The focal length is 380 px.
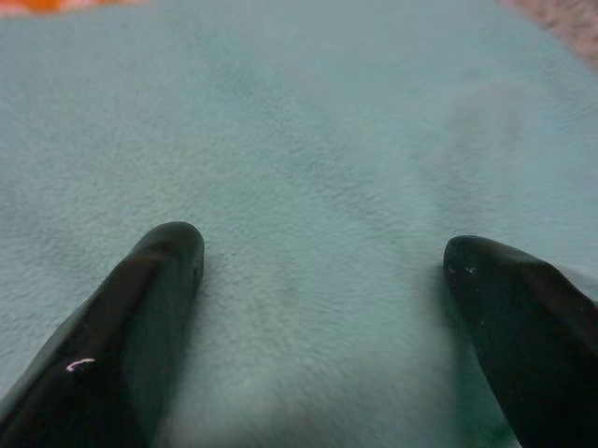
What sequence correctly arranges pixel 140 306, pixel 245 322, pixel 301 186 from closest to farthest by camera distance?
pixel 140 306, pixel 245 322, pixel 301 186

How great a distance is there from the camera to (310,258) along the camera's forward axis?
0.349 feet

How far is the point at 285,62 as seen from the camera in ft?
0.501

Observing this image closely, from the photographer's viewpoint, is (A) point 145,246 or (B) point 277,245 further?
(B) point 277,245

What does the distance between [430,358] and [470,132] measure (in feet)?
0.284

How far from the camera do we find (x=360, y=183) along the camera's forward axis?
0.119 m

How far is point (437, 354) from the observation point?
9.4 centimetres

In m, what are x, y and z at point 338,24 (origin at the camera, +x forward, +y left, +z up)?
(0.174, -0.017, 0.091)

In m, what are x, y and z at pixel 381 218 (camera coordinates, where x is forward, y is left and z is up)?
(0.113, -0.024, 0.001)

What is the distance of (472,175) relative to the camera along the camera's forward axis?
12.7 centimetres

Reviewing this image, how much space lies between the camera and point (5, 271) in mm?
95

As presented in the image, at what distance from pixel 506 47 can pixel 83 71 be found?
18.7 cm

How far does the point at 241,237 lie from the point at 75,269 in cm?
4.4

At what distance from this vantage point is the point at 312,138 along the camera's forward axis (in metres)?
0.128

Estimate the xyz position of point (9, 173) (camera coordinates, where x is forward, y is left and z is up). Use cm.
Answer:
(10.9, 8.4, 1.4)

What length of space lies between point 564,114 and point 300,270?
0.133m

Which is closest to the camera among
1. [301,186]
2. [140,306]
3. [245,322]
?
[140,306]

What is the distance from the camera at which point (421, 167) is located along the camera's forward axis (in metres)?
0.126

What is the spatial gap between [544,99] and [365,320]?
13.2 cm

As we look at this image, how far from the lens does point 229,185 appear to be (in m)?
0.117

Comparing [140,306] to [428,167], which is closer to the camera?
[140,306]

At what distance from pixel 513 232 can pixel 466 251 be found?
0.134ft

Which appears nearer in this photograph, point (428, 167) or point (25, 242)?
point (25, 242)
